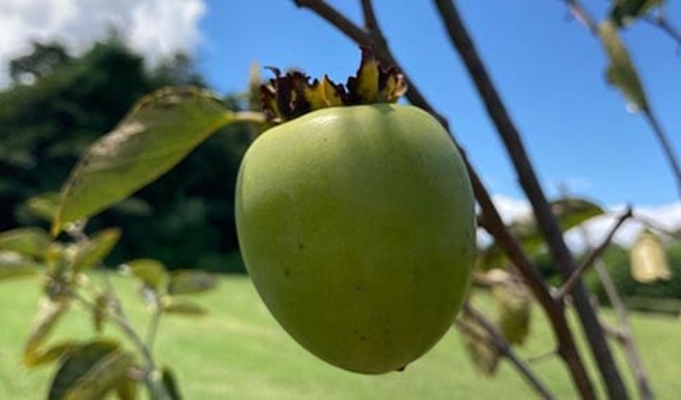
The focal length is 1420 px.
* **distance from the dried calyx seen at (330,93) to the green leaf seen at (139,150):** 0.07 metres
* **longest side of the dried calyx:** 0.04 metres
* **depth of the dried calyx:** 0.37 metres
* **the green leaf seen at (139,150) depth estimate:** 0.41 metres
